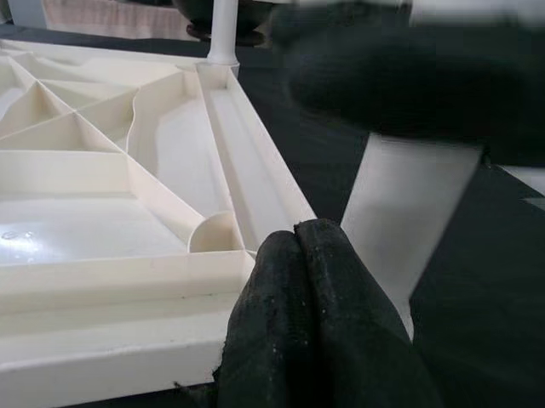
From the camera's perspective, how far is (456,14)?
8.9 cm

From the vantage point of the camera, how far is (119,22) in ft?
3.676

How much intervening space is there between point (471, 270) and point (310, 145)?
19.8 cm

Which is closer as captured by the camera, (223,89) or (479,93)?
(479,93)

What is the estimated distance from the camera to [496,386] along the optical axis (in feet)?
0.613

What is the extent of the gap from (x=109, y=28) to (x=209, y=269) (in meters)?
1.255

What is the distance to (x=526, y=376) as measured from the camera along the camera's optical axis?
0.639 ft

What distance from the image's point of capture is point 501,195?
369 mm

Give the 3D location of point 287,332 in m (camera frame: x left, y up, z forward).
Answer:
(-0.001, -0.021, 0.058)

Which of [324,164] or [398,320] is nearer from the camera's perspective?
[398,320]

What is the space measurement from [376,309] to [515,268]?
271mm

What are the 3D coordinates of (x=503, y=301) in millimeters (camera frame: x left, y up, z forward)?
(-155, -67, 241)

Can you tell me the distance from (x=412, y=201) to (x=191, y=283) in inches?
3.84

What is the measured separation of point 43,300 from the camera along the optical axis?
13.7 cm

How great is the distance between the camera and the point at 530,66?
0.081 m

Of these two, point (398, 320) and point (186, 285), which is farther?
point (186, 285)

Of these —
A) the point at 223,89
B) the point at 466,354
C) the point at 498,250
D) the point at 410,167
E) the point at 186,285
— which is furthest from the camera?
the point at 223,89

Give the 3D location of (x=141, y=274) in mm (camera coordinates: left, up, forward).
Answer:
(57, -29, 145)

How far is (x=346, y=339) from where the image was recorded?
57mm

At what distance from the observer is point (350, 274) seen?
68mm

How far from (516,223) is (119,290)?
343 millimetres

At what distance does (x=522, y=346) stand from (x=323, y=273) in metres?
0.212

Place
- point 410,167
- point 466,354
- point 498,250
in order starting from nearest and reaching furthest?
point 410,167, point 466,354, point 498,250
